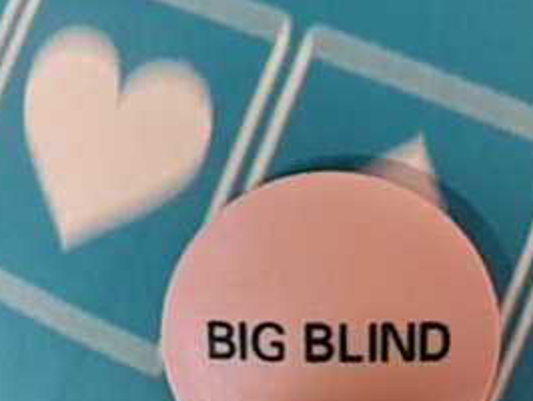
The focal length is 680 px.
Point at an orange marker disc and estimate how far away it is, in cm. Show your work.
Position in the image: (333, 317)
Edges: (163, 334), (497, 334)
Size in the image = 497 - 163 = 334 px
Physical size ≈ 4.7 cm
Distance = focal length * physical size / size in the image = 680 * 4.7 / 334 = 9.6 cm
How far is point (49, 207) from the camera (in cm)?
9.9
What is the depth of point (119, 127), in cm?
10.0
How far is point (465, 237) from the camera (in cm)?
9.1
